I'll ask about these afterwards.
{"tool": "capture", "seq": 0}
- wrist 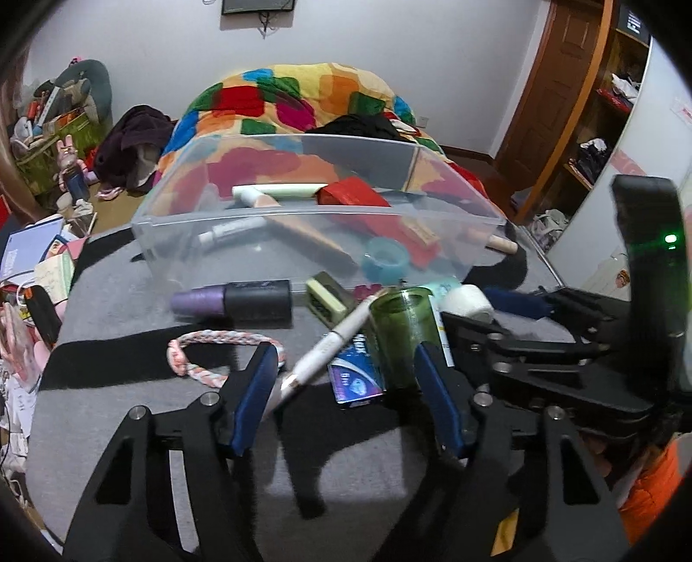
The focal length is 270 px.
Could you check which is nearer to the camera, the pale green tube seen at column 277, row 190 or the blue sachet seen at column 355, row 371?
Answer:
the blue sachet
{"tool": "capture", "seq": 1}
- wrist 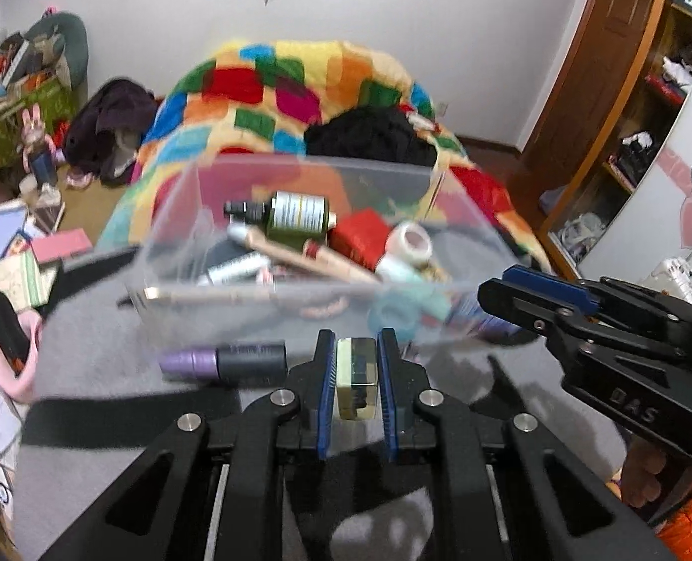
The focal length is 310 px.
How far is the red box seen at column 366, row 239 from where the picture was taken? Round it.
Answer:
27 cm
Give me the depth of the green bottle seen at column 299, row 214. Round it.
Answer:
25 cm
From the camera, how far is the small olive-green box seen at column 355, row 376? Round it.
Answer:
11 cm
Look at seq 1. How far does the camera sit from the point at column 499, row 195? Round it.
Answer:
66 cm
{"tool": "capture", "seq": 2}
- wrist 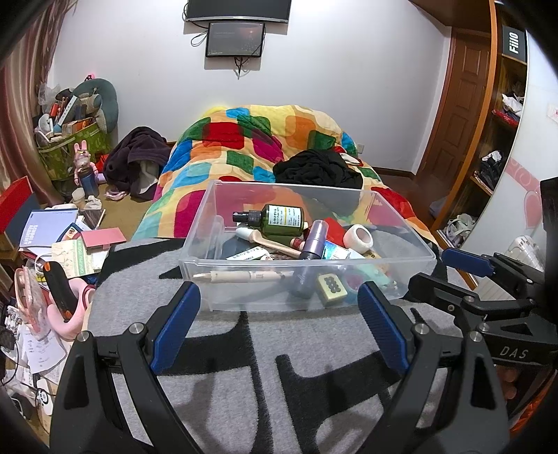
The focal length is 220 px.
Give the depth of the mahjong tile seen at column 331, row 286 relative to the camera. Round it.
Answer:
19 cm
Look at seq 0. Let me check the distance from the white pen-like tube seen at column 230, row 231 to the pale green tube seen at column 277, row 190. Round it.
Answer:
15 cm
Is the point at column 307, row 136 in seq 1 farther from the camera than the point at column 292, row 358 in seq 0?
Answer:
yes
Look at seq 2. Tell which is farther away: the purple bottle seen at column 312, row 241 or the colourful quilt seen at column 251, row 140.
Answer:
the colourful quilt
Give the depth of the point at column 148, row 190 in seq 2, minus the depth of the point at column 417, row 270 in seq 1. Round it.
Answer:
49 cm
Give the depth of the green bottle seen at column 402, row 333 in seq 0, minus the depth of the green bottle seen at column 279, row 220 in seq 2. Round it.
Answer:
-14 cm
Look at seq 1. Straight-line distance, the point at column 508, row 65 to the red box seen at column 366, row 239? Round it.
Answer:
216 cm
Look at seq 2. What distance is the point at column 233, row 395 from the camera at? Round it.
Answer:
13 cm
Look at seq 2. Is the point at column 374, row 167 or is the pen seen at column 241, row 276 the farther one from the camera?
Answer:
the point at column 374, row 167
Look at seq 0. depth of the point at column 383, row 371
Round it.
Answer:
14 cm
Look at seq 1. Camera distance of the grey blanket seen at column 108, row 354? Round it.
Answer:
17 cm
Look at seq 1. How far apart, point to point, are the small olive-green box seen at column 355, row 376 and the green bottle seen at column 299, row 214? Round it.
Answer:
17 cm
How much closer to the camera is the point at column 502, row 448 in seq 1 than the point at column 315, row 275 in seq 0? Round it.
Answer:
11 cm
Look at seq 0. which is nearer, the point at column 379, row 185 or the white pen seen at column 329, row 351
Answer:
the white pen seen at column 329, row 351
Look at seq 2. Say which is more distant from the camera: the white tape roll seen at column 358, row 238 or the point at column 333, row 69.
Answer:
the point at column 333, row 69
